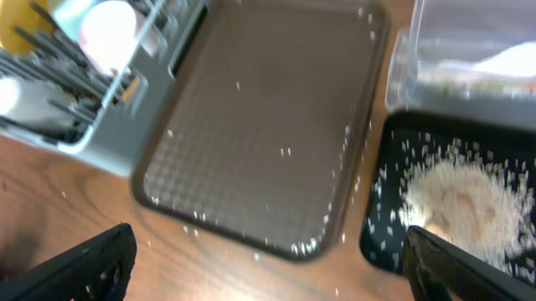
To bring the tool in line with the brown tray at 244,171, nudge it left.
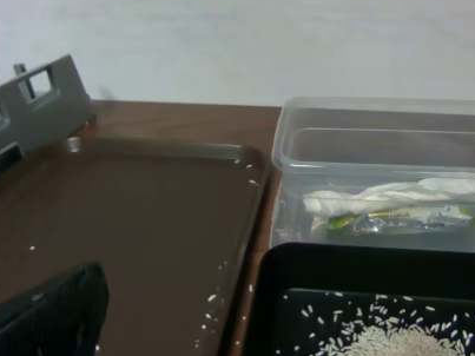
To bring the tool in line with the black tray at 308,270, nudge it right.
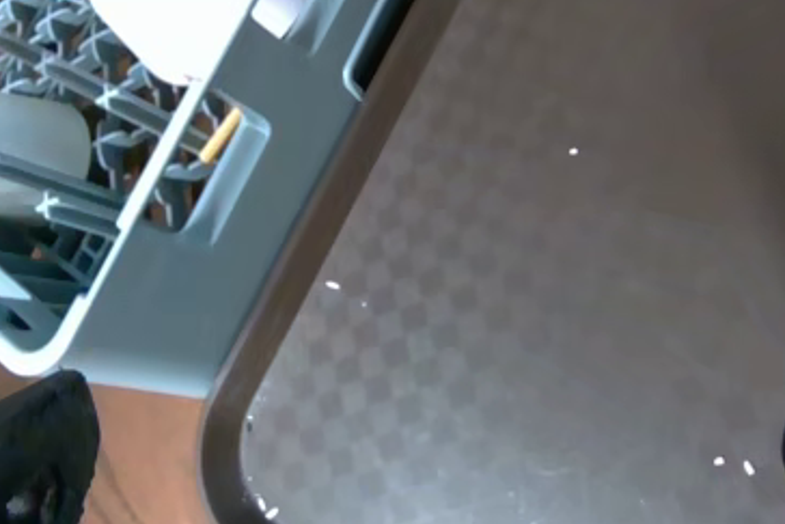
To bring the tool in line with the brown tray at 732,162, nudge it right.
